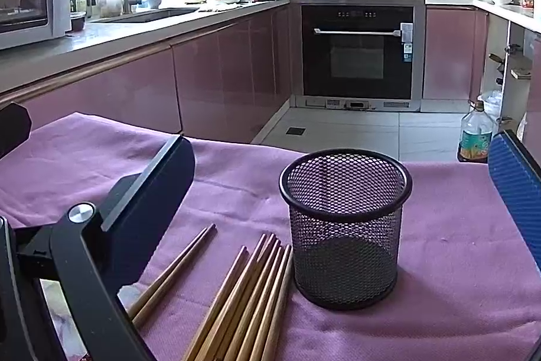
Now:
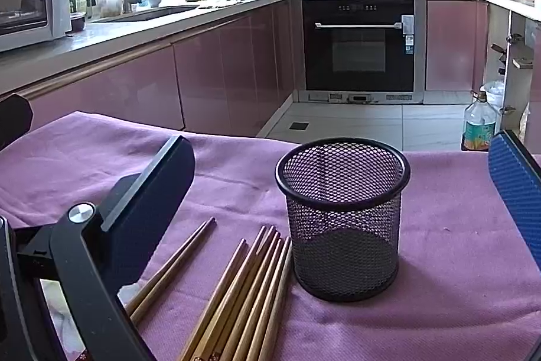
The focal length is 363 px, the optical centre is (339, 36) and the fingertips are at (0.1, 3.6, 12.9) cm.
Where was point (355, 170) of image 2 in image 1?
[356, 181]
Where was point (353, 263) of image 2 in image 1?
[353, 272]
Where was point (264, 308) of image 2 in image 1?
[265, 315]
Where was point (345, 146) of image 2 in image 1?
[347, 157]
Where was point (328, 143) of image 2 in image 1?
[330, 154]
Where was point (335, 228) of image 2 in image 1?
[337, 238]
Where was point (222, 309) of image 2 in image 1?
[224, 315]
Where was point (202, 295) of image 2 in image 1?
[202, 301]
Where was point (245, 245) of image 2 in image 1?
[246, 252]
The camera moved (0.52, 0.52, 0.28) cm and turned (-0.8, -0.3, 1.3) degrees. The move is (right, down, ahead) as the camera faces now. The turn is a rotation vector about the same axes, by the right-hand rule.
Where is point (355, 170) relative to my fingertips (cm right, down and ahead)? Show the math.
In image 1: (356, 181)
Lens distortion: small
Without the rotation = (356, 181) rotated by (0.8, 0.3, -1.3) degrees = (361, 175)
Disparity in x = 361 - 355 = 6 px, too small to triangulate
Estimated depth: about 24.8 cm
Right of the camera: about 1.1 cm
Down from the camera: about 9.6 cm
From the fingertips = (right, down, depth) - fingertips = (1.1, 9.6, 24.8) - (0.1, 3.6, 12.9) = (1.0, 6.0, 11.9) cm
Between the fingers? no
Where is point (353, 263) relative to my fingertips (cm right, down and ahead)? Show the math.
In image 1: (353, 272)
Lens distortion: too large to triangulate
Estimated depth: about 19.9 cm
Right of the camera: about 0.9 cm
Down from the camera: about 14.5 cm
From the fingertips = (right, down, depth) - fingertips = (0.9, 14.5, 19.9) - (0.1, 3.6, 12.9) = (0.8, 10.9, 7.0) cm
Between the fingers? no
